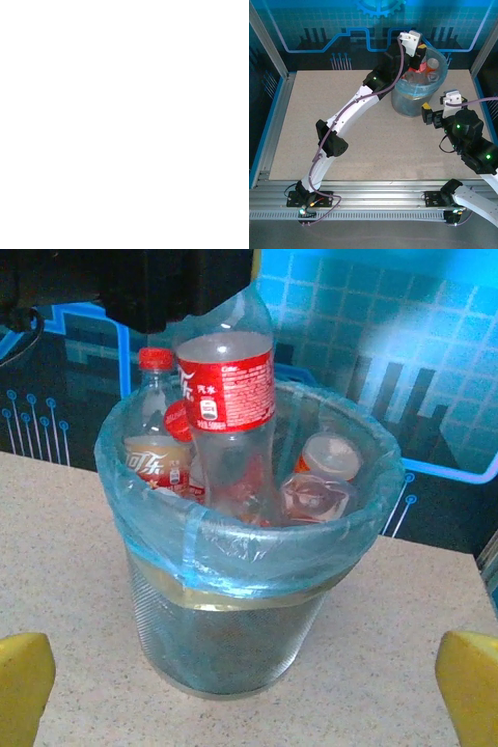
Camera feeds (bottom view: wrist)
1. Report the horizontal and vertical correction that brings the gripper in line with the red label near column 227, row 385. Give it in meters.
left: 0.008 meters, up: 0.028 meters
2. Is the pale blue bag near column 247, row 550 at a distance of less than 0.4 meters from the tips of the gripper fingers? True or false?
true
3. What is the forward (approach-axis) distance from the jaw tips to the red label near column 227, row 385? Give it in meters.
roughly 0.175 meters
